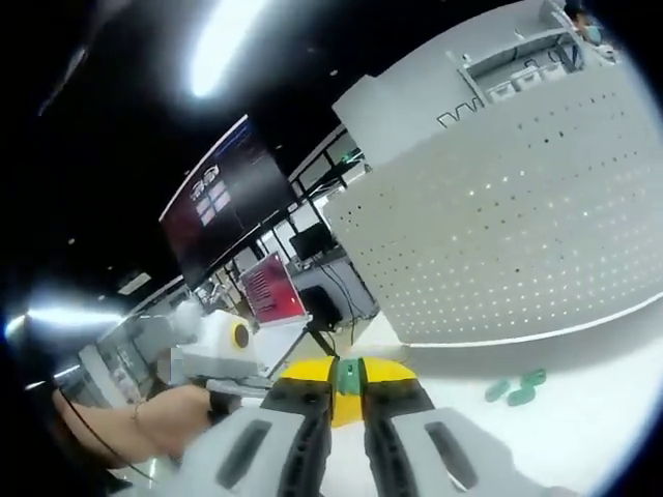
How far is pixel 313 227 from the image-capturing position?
126.34 inches

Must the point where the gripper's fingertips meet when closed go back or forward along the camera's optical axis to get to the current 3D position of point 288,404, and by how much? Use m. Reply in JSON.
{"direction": "back", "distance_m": 0.070}

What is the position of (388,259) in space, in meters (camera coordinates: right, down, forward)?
(0.079, 0.009, 0.388)

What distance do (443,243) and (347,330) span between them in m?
2.361

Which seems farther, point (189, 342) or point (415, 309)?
point (415, 309)

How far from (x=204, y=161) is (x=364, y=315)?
97.99 inches

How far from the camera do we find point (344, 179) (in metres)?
4.116

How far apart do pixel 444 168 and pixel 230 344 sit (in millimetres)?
314

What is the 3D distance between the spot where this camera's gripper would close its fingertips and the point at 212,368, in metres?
0.123

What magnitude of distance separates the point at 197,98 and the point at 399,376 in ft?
8.102

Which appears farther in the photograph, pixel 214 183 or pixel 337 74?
pixel 337 74

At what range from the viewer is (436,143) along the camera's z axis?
0.788ft

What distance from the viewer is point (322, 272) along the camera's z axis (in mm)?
2705

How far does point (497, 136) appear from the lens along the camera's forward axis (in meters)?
0.185

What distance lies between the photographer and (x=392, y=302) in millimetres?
437

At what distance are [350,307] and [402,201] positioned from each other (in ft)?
8.160

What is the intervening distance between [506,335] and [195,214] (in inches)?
36.87

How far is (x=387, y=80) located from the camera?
6.947 feet

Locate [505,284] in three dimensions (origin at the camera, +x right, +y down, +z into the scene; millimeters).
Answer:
(242, 45, 265)

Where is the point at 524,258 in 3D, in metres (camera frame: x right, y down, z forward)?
(0.250, 0.005, 0.229)

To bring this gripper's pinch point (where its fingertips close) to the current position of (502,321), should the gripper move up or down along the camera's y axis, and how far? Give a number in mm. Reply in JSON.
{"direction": "down", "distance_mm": 59}

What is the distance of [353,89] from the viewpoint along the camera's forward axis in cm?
237.6

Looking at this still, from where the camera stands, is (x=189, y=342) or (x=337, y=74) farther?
(x=337, y=74)

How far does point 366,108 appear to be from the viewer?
2.440m

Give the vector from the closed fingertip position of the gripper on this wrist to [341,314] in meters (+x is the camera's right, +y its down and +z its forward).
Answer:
(-0.056, 0.727, 2.673)

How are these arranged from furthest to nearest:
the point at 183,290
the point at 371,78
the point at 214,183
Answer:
the point at 183,290
the point at 371,78
the point at 214,183

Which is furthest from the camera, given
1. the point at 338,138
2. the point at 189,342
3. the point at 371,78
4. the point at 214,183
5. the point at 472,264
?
the point at 338,138
